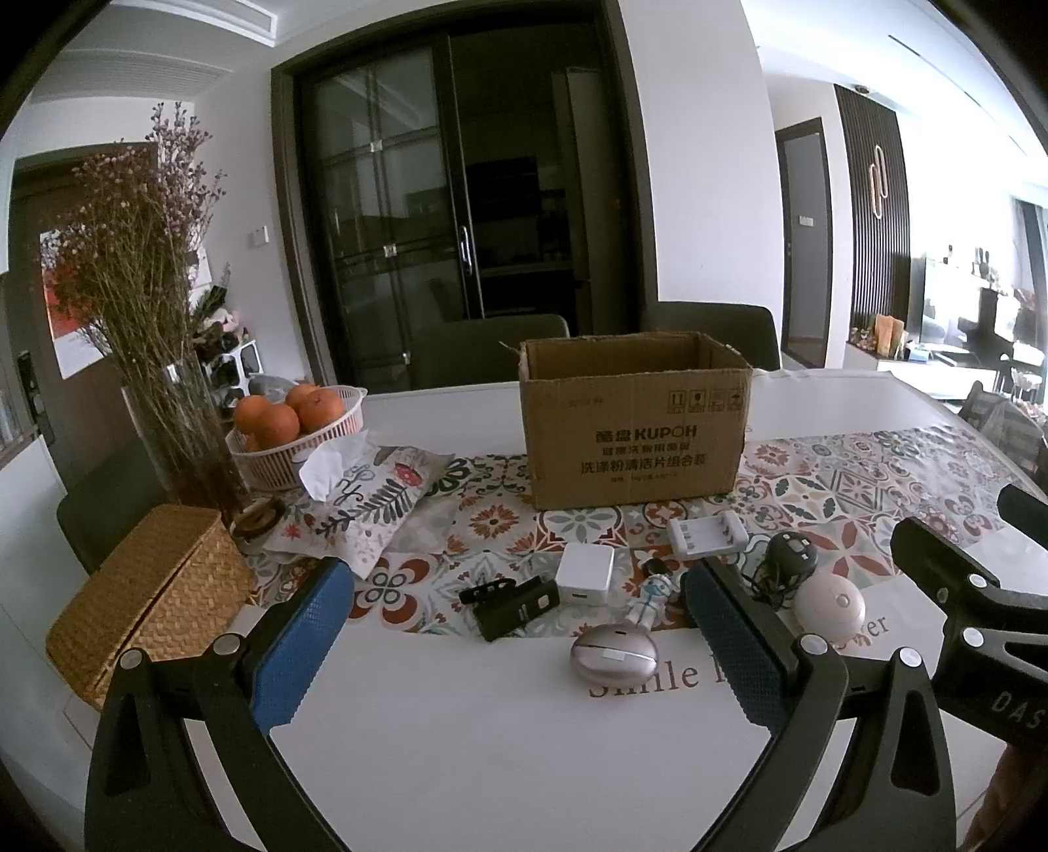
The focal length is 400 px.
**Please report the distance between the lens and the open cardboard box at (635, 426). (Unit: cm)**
36.5 cm.

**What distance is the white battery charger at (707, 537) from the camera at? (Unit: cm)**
35.0 cm.

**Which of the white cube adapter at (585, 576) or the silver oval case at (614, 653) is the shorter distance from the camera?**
The silver oval case.

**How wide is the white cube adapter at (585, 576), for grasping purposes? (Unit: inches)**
1.8 in.

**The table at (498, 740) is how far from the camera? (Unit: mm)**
216 mm.

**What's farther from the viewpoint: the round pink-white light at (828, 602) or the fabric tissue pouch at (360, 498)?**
The fabric tissue pouch.

